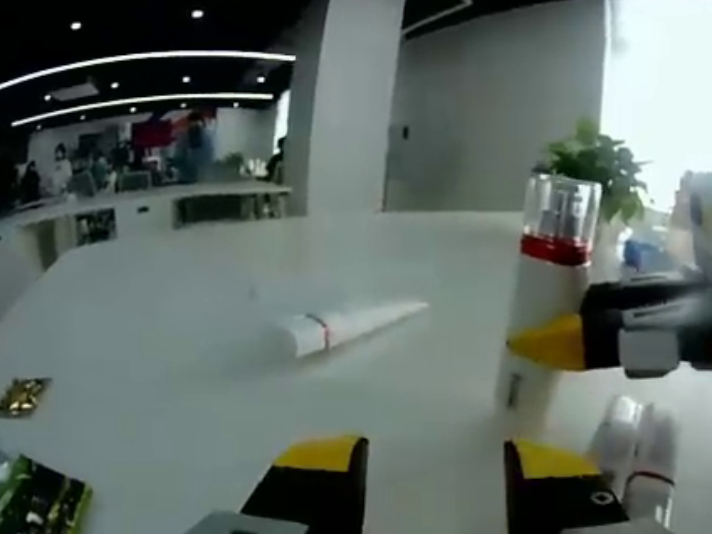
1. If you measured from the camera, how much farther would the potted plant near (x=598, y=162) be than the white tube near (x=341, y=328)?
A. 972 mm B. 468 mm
B.
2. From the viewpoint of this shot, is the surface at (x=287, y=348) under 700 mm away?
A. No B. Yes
B.
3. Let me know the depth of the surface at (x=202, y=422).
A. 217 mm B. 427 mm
A.
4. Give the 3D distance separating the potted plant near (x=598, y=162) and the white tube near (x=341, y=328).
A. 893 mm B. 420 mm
A.
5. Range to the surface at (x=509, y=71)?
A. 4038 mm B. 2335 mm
B.
